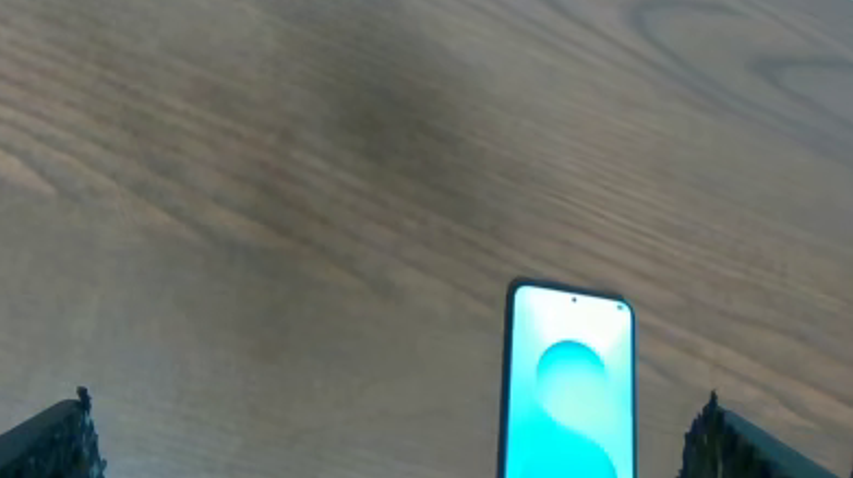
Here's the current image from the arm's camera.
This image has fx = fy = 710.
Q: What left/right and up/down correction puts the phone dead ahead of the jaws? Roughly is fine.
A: 8 cm right / 21 cm down
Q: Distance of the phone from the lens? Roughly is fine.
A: 36 cm
